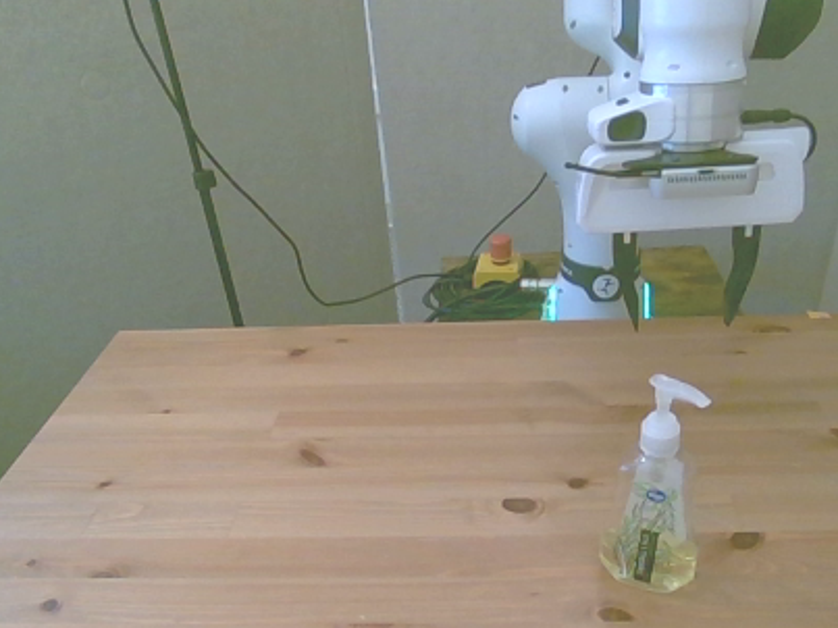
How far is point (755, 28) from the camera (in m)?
0.710
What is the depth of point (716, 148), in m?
0.689
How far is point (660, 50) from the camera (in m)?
0.654
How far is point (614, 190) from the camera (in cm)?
71.3
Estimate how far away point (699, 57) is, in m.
0.642
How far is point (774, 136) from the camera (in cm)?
69.5
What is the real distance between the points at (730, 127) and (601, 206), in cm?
12.1
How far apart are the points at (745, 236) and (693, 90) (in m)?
0.148
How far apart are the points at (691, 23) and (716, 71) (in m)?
0.042
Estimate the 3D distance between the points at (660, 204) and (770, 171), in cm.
9.6
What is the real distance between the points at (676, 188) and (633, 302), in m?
0.112
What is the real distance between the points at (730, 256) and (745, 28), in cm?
19.3
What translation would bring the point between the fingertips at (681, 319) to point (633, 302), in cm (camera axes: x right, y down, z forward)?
-4.9, -1.4, -1.9
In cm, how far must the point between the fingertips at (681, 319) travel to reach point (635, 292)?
5.8
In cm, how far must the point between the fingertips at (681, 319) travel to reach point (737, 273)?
6.7
